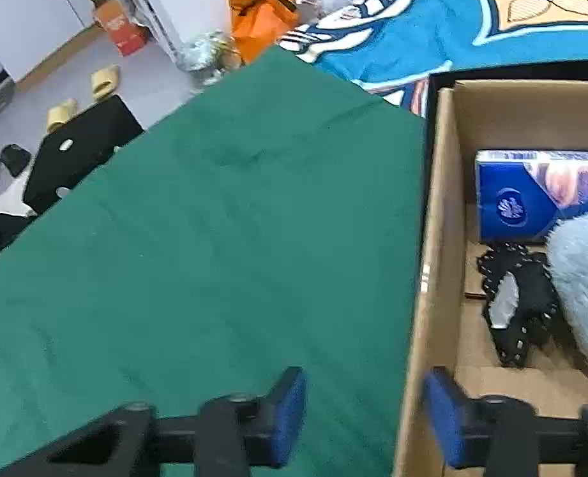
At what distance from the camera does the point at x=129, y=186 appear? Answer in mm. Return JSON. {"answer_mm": 466}
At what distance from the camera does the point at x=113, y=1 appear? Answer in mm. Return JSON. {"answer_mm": 1677}
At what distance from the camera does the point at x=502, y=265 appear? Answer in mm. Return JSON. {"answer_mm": 237}
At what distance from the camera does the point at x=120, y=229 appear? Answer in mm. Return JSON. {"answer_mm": 434}
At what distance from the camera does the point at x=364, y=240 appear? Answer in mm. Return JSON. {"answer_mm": 324}
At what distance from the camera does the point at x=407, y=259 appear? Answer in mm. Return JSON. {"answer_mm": 302}
